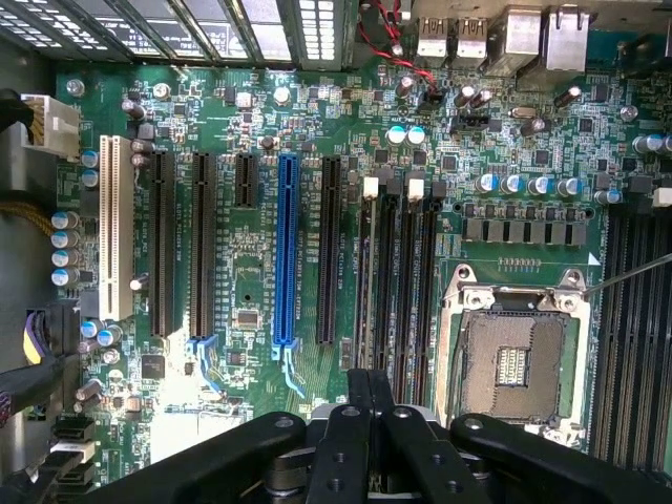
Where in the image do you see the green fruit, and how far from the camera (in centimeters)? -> no green fruit in view
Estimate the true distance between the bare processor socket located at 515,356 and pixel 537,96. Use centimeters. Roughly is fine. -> approx. 13 cm
